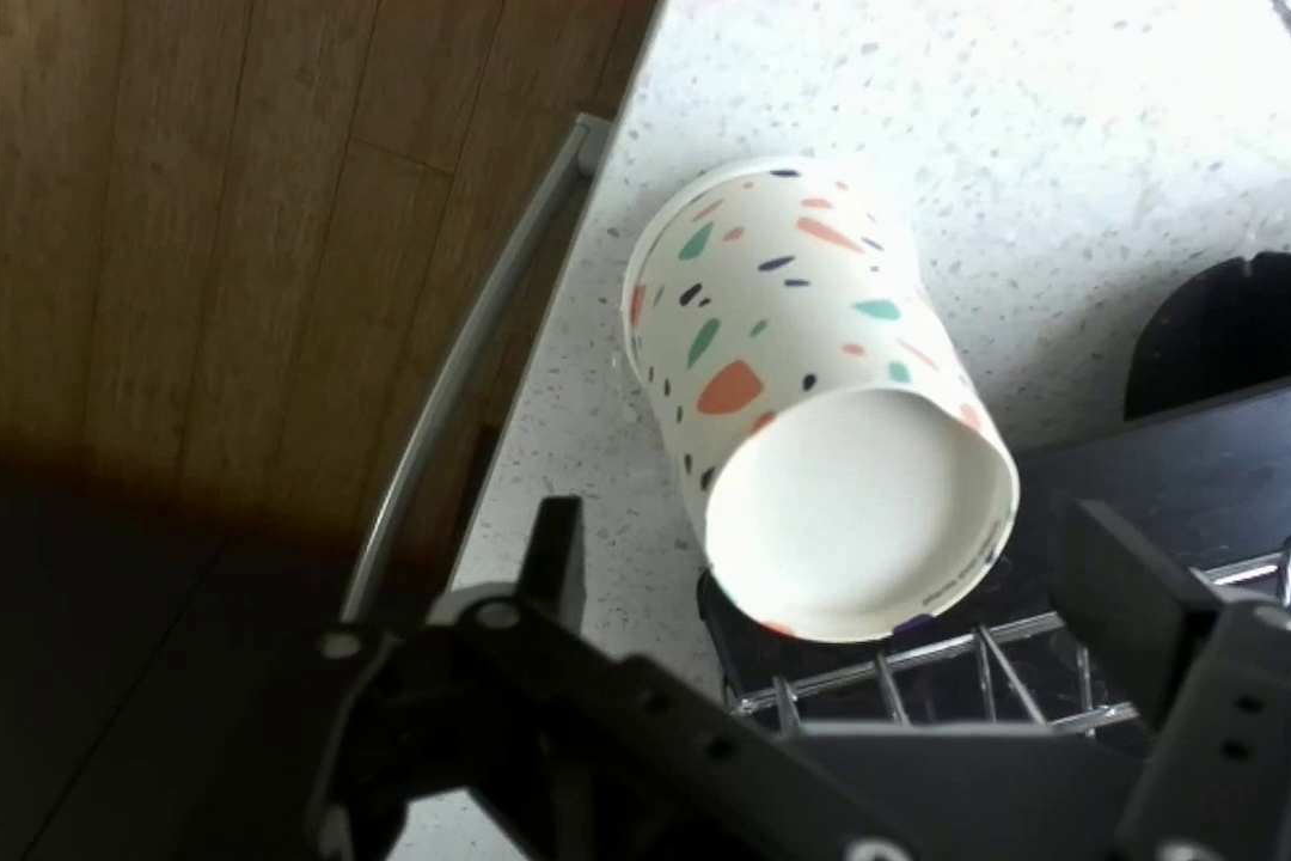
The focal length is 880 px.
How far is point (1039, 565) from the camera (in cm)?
22.7
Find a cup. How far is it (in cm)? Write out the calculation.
Position in the image: (839, 458)
Edge pixels: (671, 463), (947, 337)
Apparent size = √((947 - 671)² + (463 - 337)²) = 303 px
Real size ≈ 6.2 cm
Distance = focal length × real size / apparent size = 880 × 6.2 / 303 = 18.0 cm
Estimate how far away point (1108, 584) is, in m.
0.141
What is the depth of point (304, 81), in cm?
110.2
